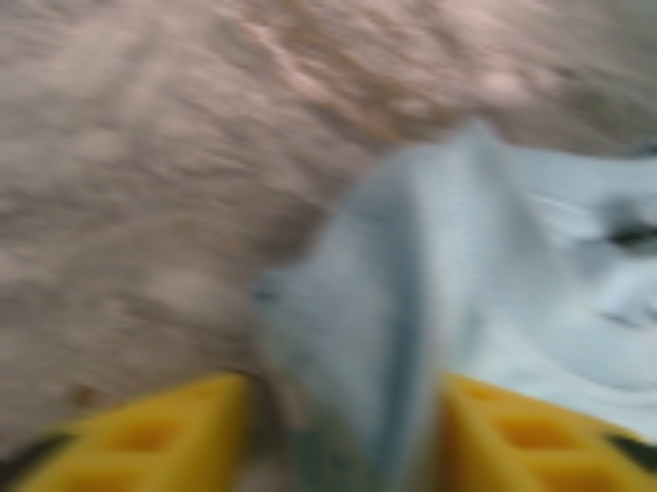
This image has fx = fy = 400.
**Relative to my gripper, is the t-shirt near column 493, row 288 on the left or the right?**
right

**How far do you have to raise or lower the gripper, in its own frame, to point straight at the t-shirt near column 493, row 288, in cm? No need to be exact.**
up: 2 cm

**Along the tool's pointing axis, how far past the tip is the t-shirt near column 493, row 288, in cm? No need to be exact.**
1 cm

